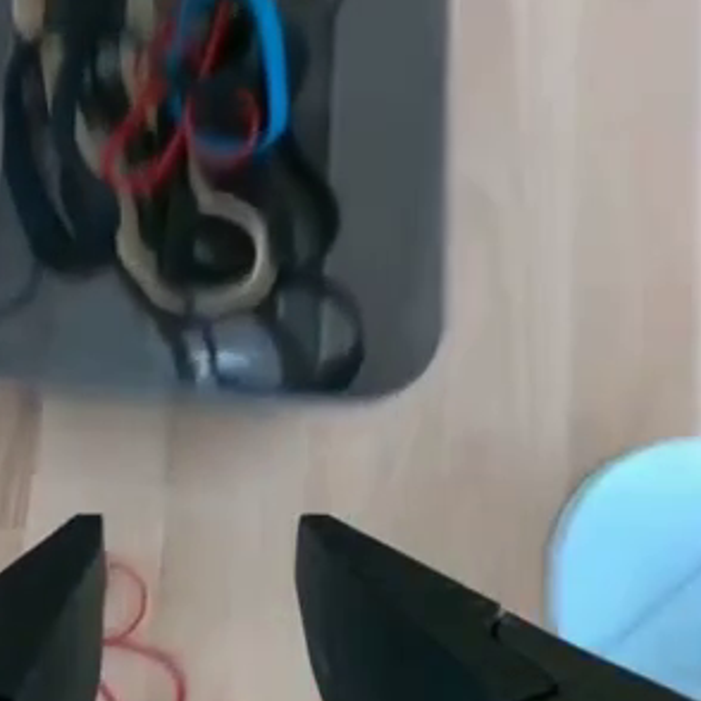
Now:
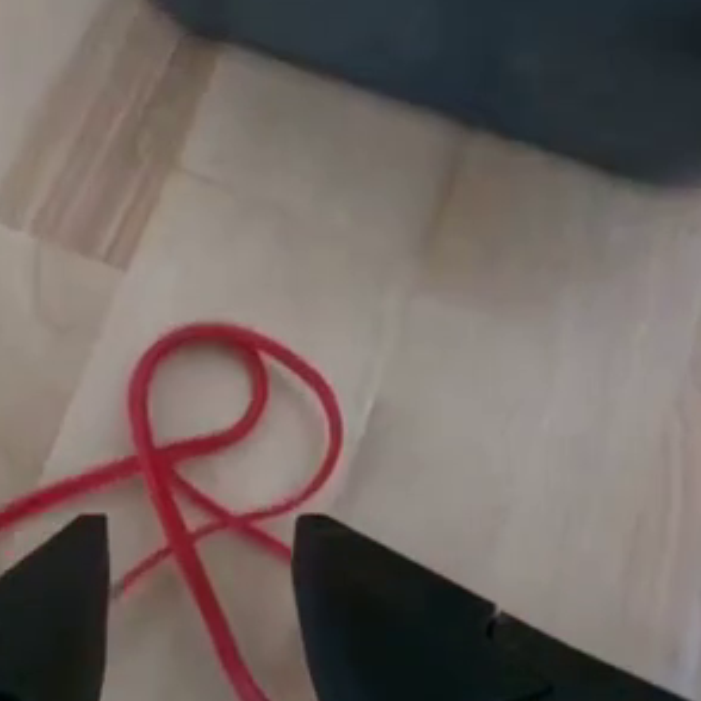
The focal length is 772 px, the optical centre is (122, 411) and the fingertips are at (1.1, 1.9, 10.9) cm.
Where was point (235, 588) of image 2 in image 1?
[113, 671]
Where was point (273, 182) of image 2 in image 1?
[84, 465]
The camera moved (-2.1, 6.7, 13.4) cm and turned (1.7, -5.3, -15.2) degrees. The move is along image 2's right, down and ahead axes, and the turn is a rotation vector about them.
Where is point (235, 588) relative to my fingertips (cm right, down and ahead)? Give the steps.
Same point in image 1: (113, 671)
Lens distortion: small
Without the rotation = (113, 671) rotated by (-1.7, 5.3, 15.2) degrees = (112, 694)
Parallax in x = 112 − 235 = -123 px
Pixels from centre = 112 − 122 = -10 px
Depth = (focal length × move right − pixels from centre × move ahead) / parallax = (772 × (-2.1) − (-10) × 13.4) / (-123) = (-1621.2 − (-134)) / (-123) = -1487.2 / (-123) = 12.1 cm
Right of the camera = (x − centre x) × depth / focal length = (235 − 122) × 12.1 / 772 = 1.8 cm
Down from the camera = (y − centre y) × depth / focal length = (588 − 411) × 12.1 / 772 = 2.8 cm
From the fingertips = (right, down, depth) − fingertips = (1.8, 2.8, 12.1) − (1.1, 1.9, 10.9) = (0.7, 0.9, 1.2) cm
If I closed now, would that point be between the fingertips? maybe
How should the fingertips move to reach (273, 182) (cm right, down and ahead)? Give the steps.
Same point in image 1: (84, 465)
Lens distortion: small
Without the rotation = (84, 465) rotated by (-1.7, 5.3, 15.2) degrees = (139, 485)
Parallax in y = 485 − 182 = 303 px
Pixels from centre = 485 − 411 = 74 px
Depth = (focal length × move down − pixels from centre × move ahead) / parallax = (772 × 6.7 − 74 × 13.4) / 303 = (5172.4 − 991.6) / 303 = 4180.8 / 303 = 13.8 cm
Right of the camera = (x − centre x) × depth / focal length = (273 − 122) × 13.8 / 772 = 2.7 cm
Down from the camera = (y − centre y) × depth / focal length = (182 − 411) × 13.8 / 772 = -4.1 cm
From the fingertips = (right, down, depth) − fingertips = (2.7, -4.1, 13.8) − (1.1, 1.9, 10.9) = (1.6, -6.0, 2.9) cm
If I closed now, would that point be between the fingertips? no
